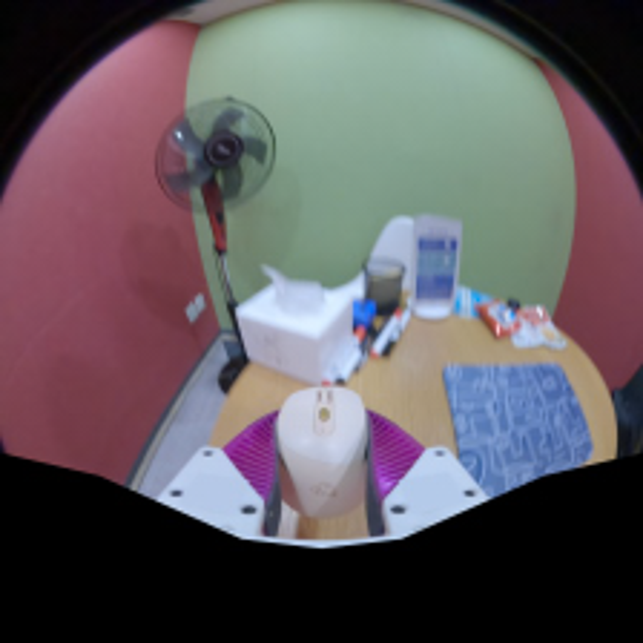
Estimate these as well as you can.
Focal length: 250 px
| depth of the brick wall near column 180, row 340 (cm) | Brick wall not visible. |
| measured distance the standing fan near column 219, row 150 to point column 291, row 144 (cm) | 52 |
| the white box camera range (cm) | 34 |
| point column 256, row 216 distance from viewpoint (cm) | 122 |
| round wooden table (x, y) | column 432, row 388 |
